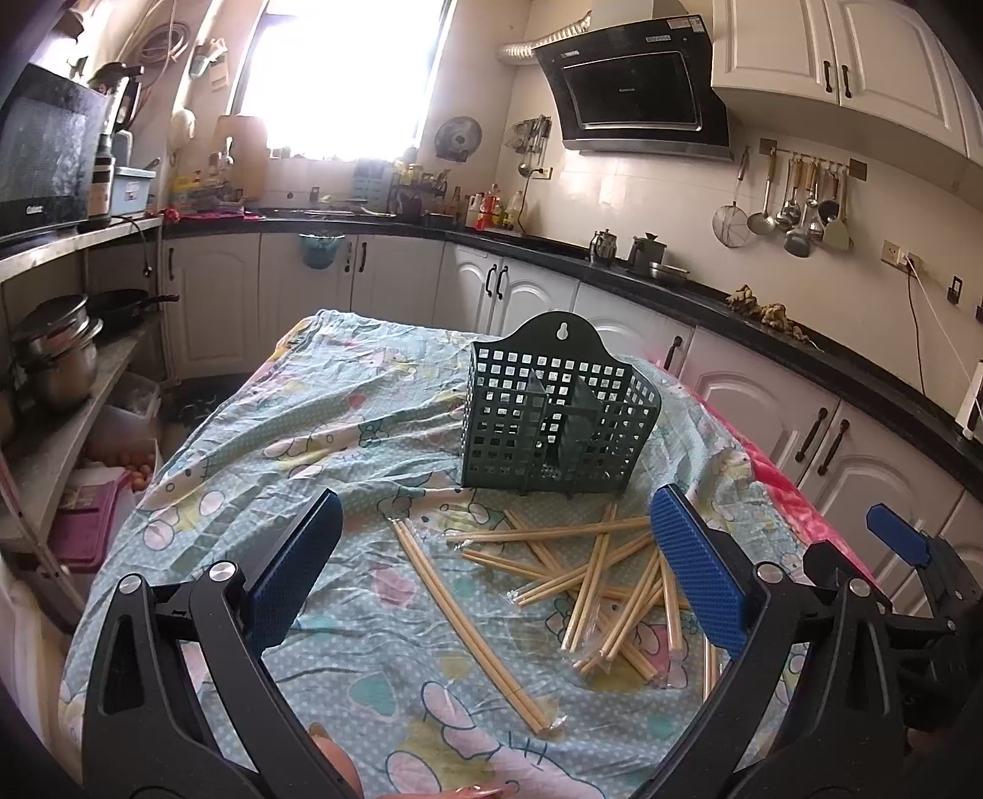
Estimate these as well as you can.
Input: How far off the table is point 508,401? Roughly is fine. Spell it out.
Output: Nine centimetres
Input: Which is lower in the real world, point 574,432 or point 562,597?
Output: Point 562,597
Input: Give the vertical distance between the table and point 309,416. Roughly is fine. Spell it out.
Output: Zero centimetres
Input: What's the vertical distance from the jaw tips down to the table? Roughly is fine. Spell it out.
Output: Fourteen centimetres
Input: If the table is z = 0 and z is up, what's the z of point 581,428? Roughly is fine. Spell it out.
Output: Seven centimetres
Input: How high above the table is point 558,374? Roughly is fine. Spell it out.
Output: Nine centimetres
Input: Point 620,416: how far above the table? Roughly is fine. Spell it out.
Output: Nine centimetres
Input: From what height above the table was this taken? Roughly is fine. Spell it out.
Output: Twenty-three centimetres
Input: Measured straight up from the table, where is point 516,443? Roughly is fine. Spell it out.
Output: Five centimetres
